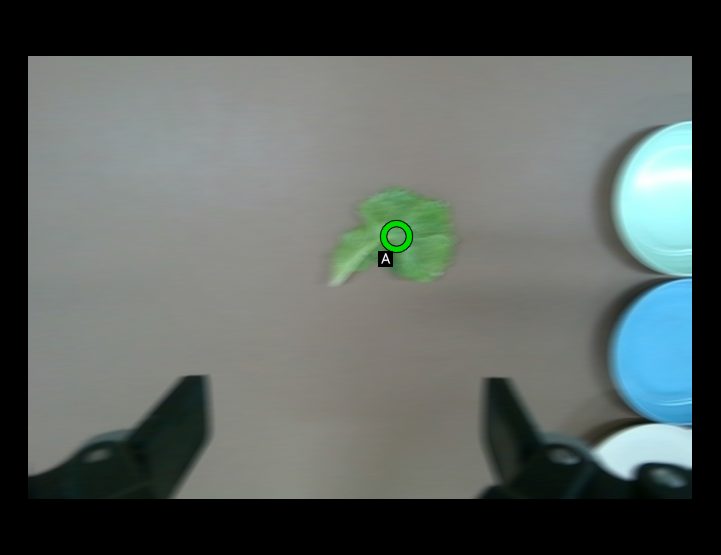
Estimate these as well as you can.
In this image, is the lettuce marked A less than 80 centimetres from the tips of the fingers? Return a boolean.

True

